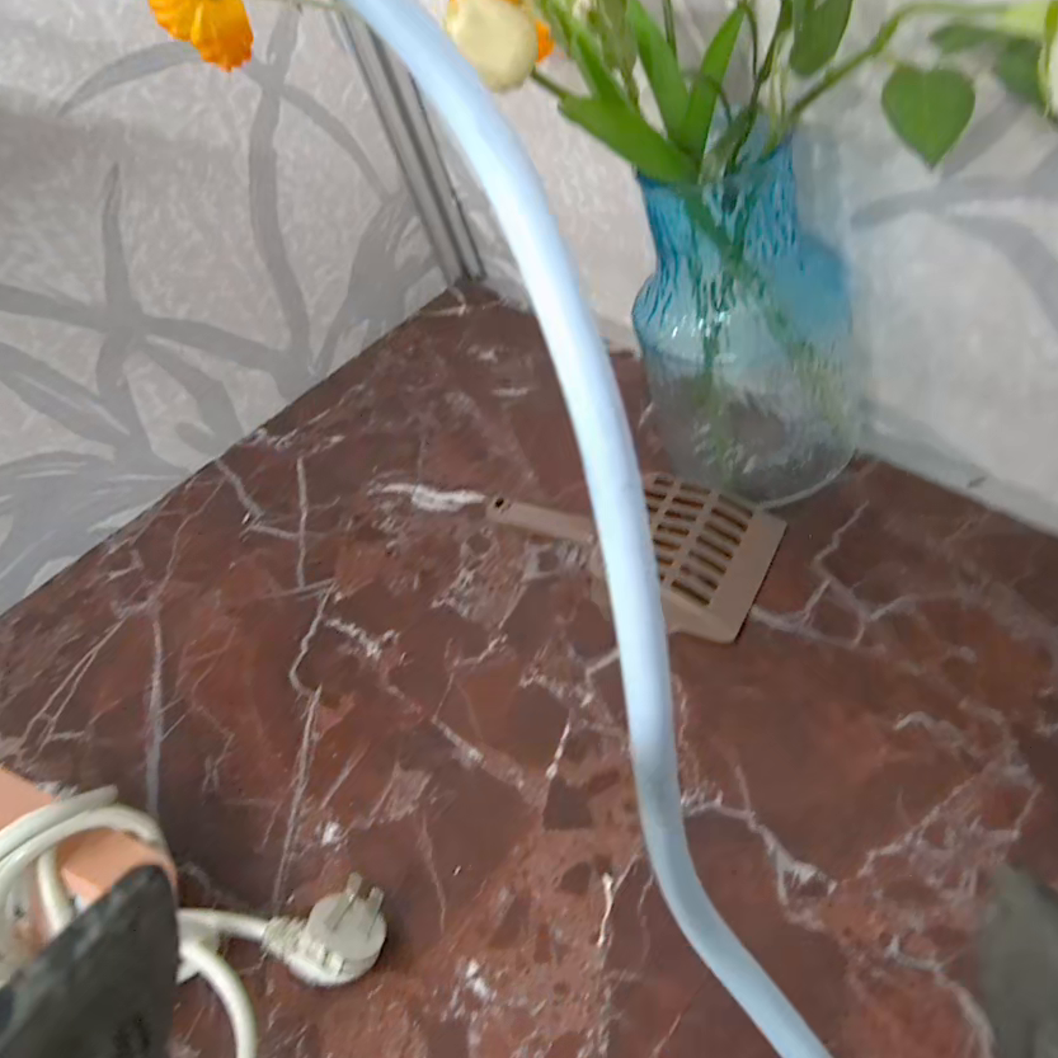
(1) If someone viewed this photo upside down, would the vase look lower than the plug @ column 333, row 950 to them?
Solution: yes
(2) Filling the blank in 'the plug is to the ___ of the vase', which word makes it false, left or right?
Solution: right
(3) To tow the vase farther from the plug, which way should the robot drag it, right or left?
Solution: right
